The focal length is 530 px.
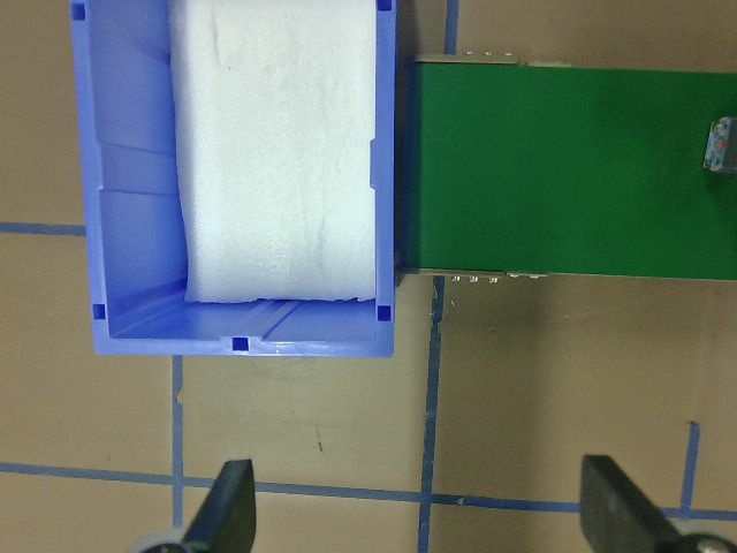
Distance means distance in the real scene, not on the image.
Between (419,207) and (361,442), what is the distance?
23.6 centimetres

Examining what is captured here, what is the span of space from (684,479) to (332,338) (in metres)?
0.371

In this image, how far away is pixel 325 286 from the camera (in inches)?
17.80

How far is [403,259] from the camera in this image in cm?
40.6

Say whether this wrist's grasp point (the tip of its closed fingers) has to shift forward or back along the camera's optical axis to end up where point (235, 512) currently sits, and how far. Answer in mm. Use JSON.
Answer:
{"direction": "back", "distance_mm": 34}

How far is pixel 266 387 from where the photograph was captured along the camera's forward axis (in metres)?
0.500

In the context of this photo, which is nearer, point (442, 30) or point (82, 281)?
point (442, 30)

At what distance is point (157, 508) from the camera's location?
1.718ft

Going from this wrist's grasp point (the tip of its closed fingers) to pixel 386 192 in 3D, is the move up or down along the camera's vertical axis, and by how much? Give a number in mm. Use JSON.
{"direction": "up", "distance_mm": 111}

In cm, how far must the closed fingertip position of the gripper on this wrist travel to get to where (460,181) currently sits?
27.5

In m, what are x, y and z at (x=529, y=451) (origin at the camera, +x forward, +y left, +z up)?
(0.494, -0.146, -0.160)

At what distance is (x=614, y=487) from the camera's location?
125mm

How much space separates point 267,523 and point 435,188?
36.1cm

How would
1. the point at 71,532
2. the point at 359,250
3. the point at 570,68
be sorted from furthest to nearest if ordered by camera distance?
the point at 71,532 → the point at 359,250 → the point at 570,68

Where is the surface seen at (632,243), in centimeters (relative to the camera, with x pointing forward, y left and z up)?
(39.5, -19.3, 2.6)

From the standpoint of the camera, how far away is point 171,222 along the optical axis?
0.444 m

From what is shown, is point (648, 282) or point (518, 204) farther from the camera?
point (648, 282)

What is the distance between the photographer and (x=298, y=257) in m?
0.451

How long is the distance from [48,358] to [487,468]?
429mm

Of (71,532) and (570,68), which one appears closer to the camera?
(570,68)

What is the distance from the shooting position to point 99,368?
507 millimetres

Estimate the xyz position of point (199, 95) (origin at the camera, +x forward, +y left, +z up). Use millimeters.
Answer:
(439, 141, 151)

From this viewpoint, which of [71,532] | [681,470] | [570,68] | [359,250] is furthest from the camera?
[71,532]

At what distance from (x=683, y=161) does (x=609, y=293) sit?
130mm

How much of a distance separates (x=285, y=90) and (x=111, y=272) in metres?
0.197

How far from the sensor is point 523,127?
1.277 feet

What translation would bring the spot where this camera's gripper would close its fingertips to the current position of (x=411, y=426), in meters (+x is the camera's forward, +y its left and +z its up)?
(0.337, -0.025, -0.081)
